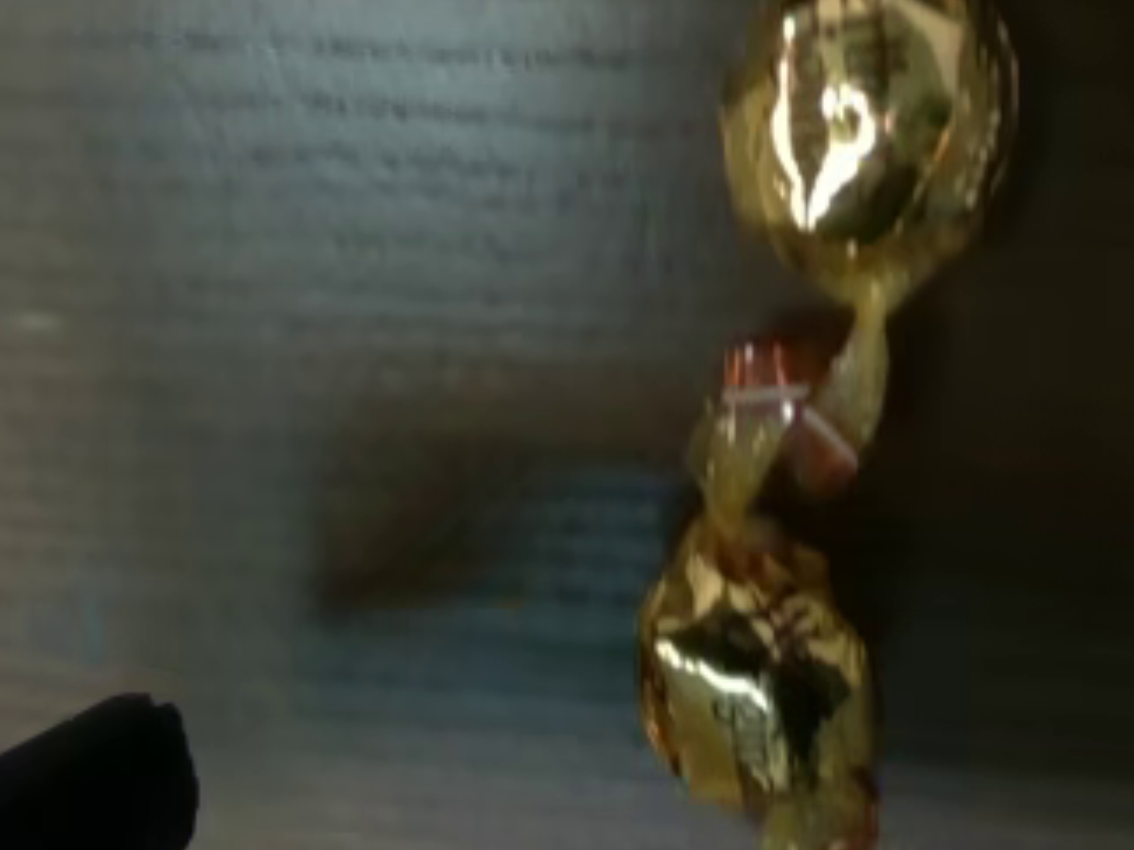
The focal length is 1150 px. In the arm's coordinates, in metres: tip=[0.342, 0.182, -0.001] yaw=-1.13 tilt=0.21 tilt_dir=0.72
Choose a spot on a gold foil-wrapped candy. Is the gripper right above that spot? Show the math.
Gold foil-wrapped candy: at (750, 645)
Where the gripper would land: (742, 705)
Gap right in the image ≈ 0.001 m
Gap up in the image ≈ 0.006 m
Image right, in the arm's axes = (cos(yaw), sin(yaw)) = (cos(-1.13), sin(-1.13)) = (0.427, -0.904)
Image up, in the arm's axes = (-sin(yaw), cos(yaw)) = (0.904, 0.427)
Move = gap right * image right + gap up * image up = 0.001 * (0.427, -0.904) + 0.006 * (0.904, 0.427) = (0.006, 0.002) m
Goal = tip + move = (0.342, 0.182) + (0.006, 0.002) = (0.348, 0.184) m
Length of the move = sqrt(0.006^2 + 0.002^2) = 0.006 m
Lined up (within 0.02 m)? 0.006 < 0.02, so yes
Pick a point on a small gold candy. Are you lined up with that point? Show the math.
Small gold candy: at (873, 82)
Where the gripper would land: (742, 705)
Gap right in the image ≈ 0.008 m
Gap up in the image ≈ 0.053 m
Image right, in the arm's axes = (cos(yaw), sin(yaw)) = (cos(-1.13), sin(-1.13)) = (0.427, -0.904)
Image up, in the arm's axes = (-sin(yaw), cos(yaw)) = (0.904, 0.427)
Move = gap right * image right + gap up * image up = 0.008 * (0.427, -0.904) + 0.053 * (0.904, 0.427) = (0.051, 0.015) m
Goal = tip + move = (0.342, 0.182) + (0.051, 0.015) = (0.393, 0.197) m
Length of the move = sqrt(0.051^2 + 0.015^2) = 0.053 m
Lined up (within 0.02 m)? 0.053 >= 0.02, so no
